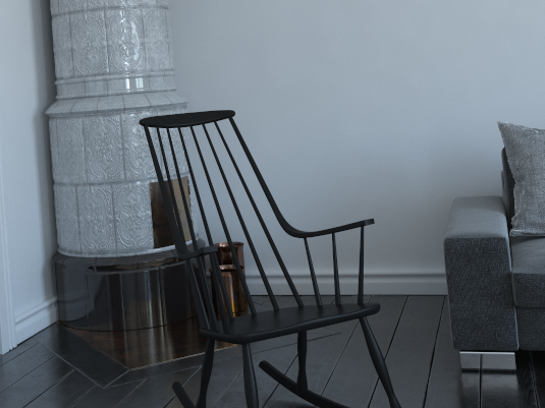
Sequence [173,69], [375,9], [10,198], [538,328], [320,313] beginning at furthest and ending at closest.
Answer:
1. [173,69]
2. [375,9]
3. [10,198]
4. [538,328]
5. [320,313]

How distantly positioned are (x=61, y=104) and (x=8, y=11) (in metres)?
0.51

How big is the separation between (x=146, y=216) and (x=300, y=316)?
5.25 ft

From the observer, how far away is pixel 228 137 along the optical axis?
186 inches

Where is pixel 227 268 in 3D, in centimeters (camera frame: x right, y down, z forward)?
(-23, 31, 460)

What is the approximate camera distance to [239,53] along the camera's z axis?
15.2ft

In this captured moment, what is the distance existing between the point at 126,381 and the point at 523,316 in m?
1.47

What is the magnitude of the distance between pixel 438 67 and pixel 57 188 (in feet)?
6.40

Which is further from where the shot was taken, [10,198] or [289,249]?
[289,249]

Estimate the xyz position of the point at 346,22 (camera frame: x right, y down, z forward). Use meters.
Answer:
(0.38, -0.91, 4.50)

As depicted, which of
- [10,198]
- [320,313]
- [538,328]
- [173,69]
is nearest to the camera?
[320,313]

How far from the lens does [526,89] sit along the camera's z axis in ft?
14.3

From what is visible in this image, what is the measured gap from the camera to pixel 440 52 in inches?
174

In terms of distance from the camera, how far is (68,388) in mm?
3503

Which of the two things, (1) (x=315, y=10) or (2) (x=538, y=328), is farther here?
(1) (x=315, y=10)

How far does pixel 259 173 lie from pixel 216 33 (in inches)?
63.8

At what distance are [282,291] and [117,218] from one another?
3.32 ft

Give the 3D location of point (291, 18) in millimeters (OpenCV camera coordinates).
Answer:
(106, -943, 4554)

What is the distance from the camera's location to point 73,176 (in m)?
4.24

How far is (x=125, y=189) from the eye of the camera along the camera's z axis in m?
4.20

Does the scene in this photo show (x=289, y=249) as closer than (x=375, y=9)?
No

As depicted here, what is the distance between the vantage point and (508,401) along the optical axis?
10.4ft

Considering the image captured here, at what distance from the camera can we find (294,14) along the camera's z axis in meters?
4.55
